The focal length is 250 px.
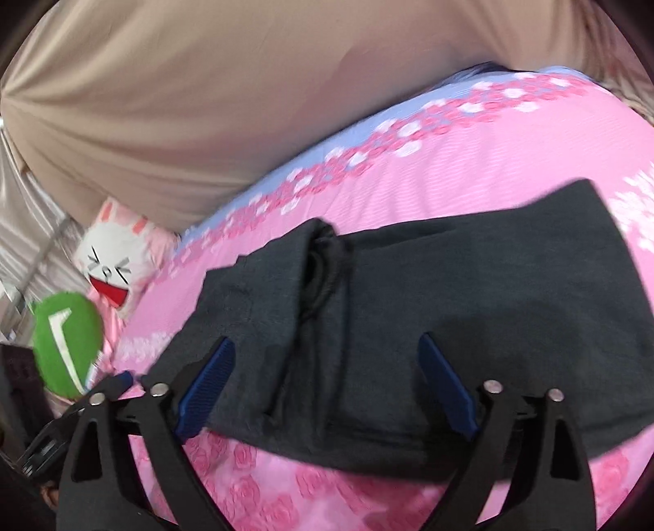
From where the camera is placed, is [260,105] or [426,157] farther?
[260,105]

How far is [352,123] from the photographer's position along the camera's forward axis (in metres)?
0.435

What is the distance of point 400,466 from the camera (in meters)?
0.091

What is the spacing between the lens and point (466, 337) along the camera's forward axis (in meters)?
0.115

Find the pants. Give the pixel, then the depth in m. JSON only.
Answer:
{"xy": [429, 311], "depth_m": 0.137}

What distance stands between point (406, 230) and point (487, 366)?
0.113 m

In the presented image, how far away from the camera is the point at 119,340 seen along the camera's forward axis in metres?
0.588

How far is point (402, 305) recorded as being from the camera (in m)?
0.149

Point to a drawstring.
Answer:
(323, 282)

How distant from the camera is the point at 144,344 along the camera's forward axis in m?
0.410

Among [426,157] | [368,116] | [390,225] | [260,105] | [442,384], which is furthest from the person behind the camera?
[368,116]

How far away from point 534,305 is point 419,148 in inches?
9.48

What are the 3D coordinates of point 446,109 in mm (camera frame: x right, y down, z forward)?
(182, -236, 288)

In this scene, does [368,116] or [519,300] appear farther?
[368,116]

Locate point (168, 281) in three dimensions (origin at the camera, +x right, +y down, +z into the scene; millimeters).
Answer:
(-397, 38, 549)

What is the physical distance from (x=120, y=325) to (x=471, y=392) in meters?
0.953

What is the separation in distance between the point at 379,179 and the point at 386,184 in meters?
0.019

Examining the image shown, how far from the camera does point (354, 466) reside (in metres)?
0.104

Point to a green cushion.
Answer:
(66,343)

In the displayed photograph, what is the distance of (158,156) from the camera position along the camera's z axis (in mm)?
451

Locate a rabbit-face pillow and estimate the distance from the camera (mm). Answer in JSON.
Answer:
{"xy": [119, 266], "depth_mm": 617}
